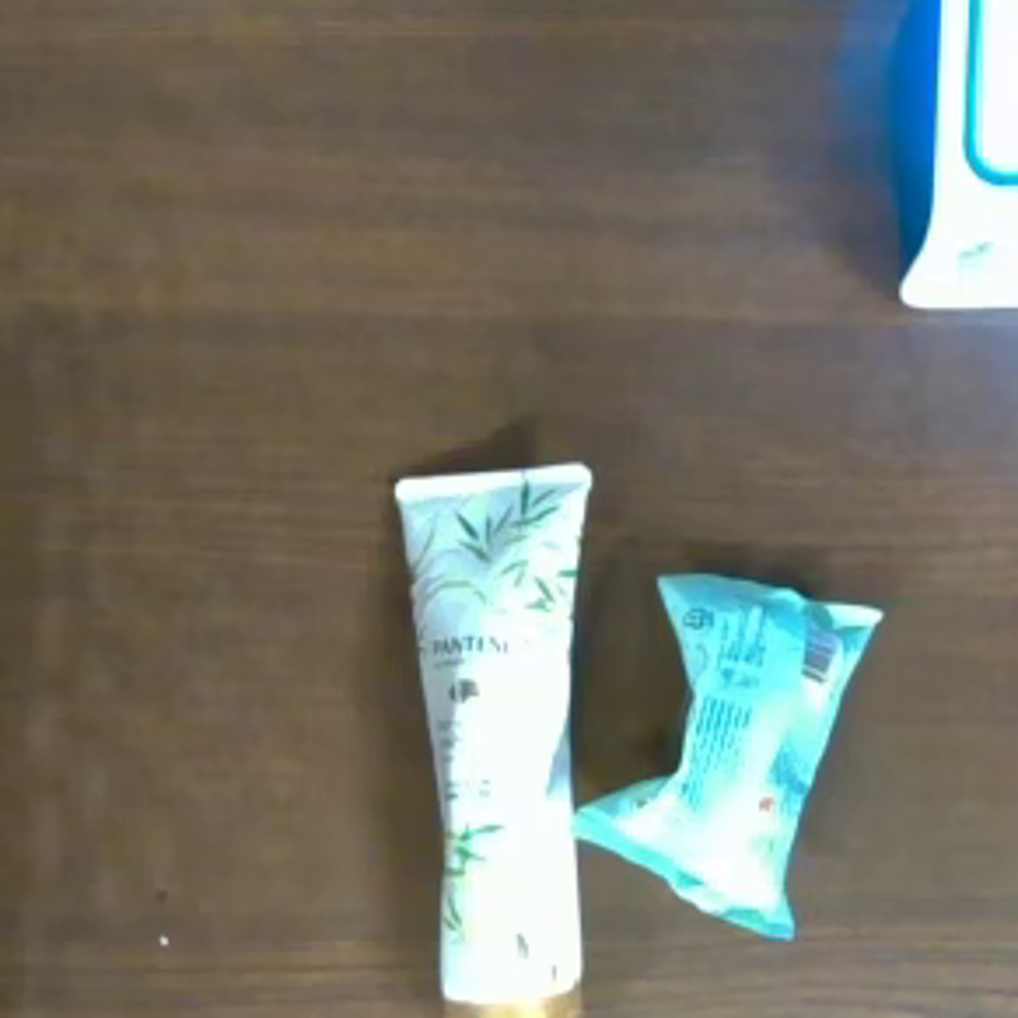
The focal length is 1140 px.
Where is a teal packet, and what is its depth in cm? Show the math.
Location: (701, 823)
Opposite edges: (679, 893), (763, 586)
Size in pixels = √((763 − 679)² + (893 − 586)²) = 318 px
Real size ≈ 11.2 cm
Distance from the camera = focal length × real size ÷ size in pixels = 1140 × 11.2 ÷ 318 = 40.2 cm
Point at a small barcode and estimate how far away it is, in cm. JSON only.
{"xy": [820, 662], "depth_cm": 39.7}
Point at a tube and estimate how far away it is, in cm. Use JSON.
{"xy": [491, 526], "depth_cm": 41.2}
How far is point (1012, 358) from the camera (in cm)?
45.4
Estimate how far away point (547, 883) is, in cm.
38.7
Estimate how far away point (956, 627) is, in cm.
44.0
